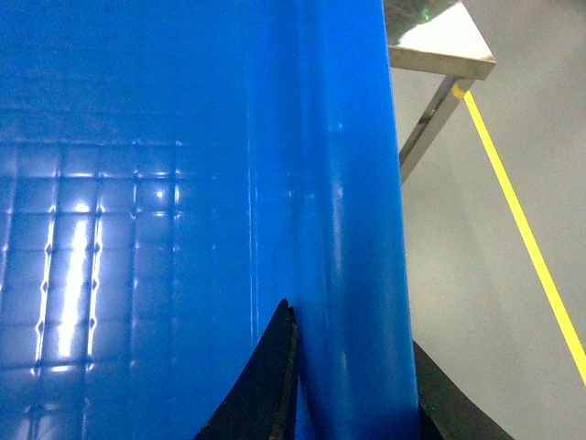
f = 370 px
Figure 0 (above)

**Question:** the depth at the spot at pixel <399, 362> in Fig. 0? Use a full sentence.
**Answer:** The camera is separated from the spot at pixel <399, 362> in Fig. 0 by 64 mm.

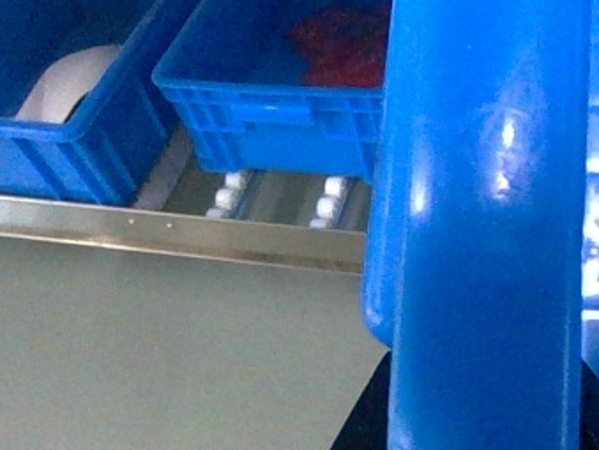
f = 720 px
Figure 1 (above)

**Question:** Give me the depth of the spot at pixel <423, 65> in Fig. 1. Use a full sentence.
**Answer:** The spot at pixel <423, 65> in Fig. 1 sits 68 mm from the camera.

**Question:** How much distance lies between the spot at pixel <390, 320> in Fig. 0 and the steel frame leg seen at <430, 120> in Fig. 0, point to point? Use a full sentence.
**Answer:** The distance from the spot at pixel <390, 320> in Fig. 0 to the steel frame leg seen at <430, 120> in Fig. 0 is 745 mm.

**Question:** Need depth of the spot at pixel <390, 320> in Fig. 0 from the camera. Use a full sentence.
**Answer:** Along the camera's viewing axis, the spot at pixel <390, 320> in Fig. 0 is 66 mm out.

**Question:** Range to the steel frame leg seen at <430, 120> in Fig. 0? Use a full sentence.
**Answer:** The steel frame leg seen at <430, 120> in Fig. 0 has a depth from the camera of 731 mm.

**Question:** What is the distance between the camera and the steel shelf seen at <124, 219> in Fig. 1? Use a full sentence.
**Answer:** The estimated depth of the steel shelf seen at <124, 219> in Fig. 1 from the camera is 1043 mm.

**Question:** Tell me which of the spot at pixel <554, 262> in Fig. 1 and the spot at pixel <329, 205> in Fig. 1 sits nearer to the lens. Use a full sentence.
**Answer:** Checking the spot at pixel <554, 262> in Fig. 1 against the spot at pixel <329, 205> in Fig. 1, the one with less depth is the spot at pixel <554, 262> in Fig. 1.

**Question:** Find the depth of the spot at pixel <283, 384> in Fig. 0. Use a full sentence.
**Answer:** The range from the camera to the spot at pixel <283, 384> in Fig. 0 is 65 mm.

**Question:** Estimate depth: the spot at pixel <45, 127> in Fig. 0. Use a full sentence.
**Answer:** The distance between the lens and the spot at pixel <45, 127> in Fig. 0 is 219 mm.

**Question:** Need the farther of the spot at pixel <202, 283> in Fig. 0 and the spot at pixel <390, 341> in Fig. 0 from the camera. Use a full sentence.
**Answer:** Of the spot at pixel <202, 283> in Fig. 0 and the spot at pixel <390, 341> in Fig. 0, the more distant from the viewpoint is the spot at pixel <202, 283> in Fig. 0.

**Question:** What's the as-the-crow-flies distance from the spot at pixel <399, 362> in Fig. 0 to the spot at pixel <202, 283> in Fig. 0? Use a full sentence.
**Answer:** From the spot at pixel <399, 362> in Fig. 0 to the spot at pixel <202, 283> in Fig. 0 it is 164 mm.

